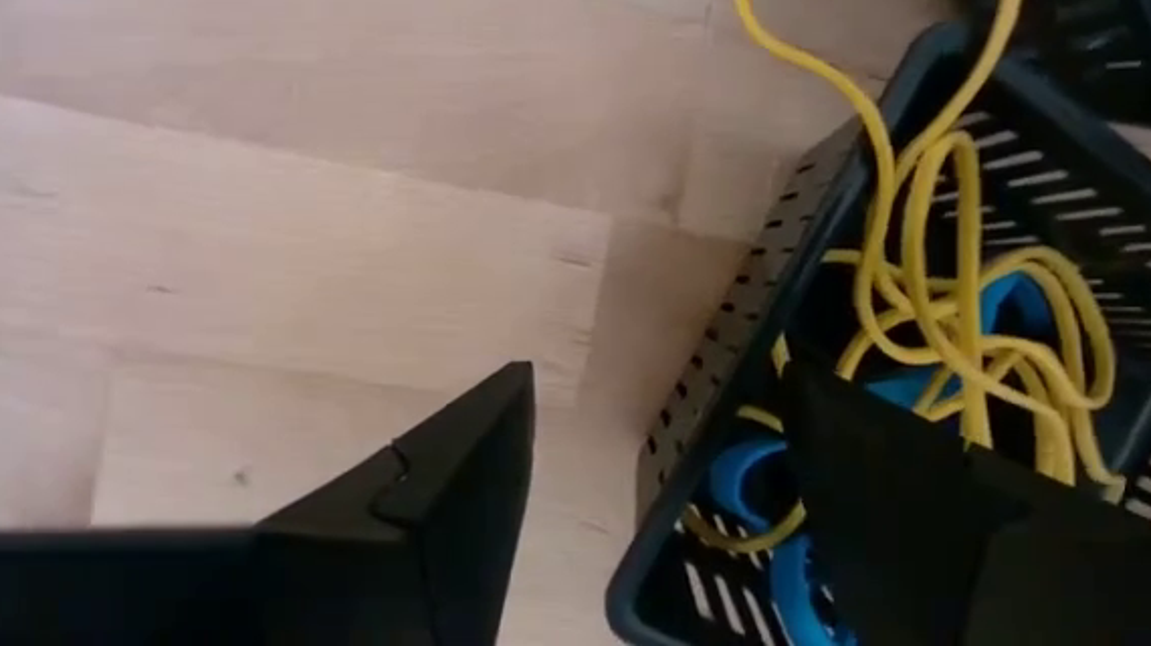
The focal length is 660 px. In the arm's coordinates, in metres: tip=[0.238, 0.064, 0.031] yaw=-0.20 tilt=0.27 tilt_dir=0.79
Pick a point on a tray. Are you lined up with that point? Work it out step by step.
Tray: at (740, 374)
Where the gripper would land: (620, 333)
Offset right in the image ≈ 0.011 m
Offset up in the image ≈ 0.003 m
Image right, in the arm's axes = (cos(yaw), sin(yaw)) = (cos(-0.20), sin(-0.20)) = (0.980, -0.199)
Image up, in the arm's axes = (-sin(yaw), cos(yaw)) = (0.199, 0.980)
Move = offset right · image right + offset up · image up = 0.011 · (0.980, -0.199) + 0.003 · (0.199, 0.980) = (0.011, 0.001) m
Goal = tip + move = (0.238, 0.064) + (0.011, 0.001) = (0.249, 0.065) m
Length of the move = √(0.011² + 0.001²) = 0.011 m
Lined up (within 0.02 m)? 0.011 < 0.02, so yes
